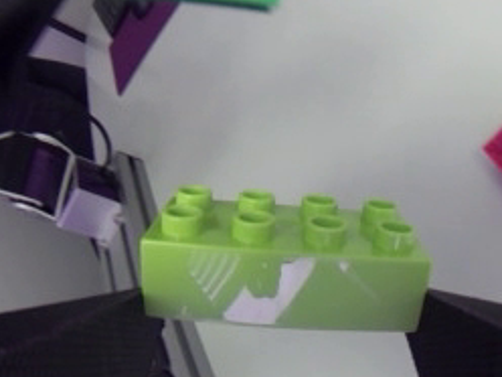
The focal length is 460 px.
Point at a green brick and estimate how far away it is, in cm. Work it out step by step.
Location: (310, 264)
Endpoints: (140, 249), (428, 270)
Span in pixels = sqrt((428 - 140)^2 + (270 - 249)^2) = 289 px
Physical span: about 6.8 cm
Depth = focal length * physical span / span in pixels = 460 * 6.8 / 289 = 10.8 cm
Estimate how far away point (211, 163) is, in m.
0.449
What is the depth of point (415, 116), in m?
0.293
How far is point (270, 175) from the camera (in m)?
0.378
